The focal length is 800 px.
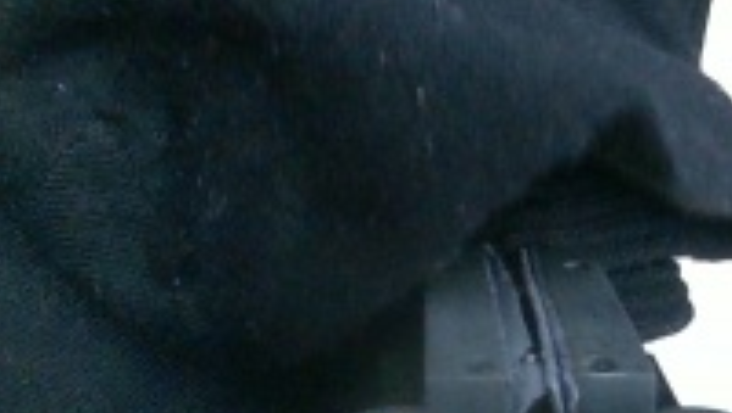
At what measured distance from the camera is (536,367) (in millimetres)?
79

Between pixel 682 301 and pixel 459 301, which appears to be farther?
pixel 682 301

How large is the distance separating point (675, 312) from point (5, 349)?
0.090m

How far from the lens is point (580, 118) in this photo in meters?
0.096

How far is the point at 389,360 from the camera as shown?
0.094m

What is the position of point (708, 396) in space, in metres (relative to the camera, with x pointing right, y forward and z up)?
(0.061, 0.135, -0.034)

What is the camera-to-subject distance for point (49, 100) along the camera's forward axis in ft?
0.286

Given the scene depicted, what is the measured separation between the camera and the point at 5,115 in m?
0.087

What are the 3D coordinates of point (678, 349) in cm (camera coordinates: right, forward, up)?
(5.7, 13.9, -2.6)

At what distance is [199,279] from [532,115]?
4.3 centimetres

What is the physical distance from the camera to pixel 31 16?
0.085 m

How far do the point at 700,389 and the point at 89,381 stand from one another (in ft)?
0.339

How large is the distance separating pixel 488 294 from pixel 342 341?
0.060 feet

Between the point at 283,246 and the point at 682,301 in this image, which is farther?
the point at 682,301

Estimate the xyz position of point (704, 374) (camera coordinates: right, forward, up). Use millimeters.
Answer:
(62, 139, -31)

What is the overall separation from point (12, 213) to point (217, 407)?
3.0 centimetres

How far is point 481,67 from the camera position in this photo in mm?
92

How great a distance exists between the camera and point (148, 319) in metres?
0.089

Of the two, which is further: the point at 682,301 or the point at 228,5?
the point at 682,301

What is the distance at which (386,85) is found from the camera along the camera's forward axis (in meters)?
0.089
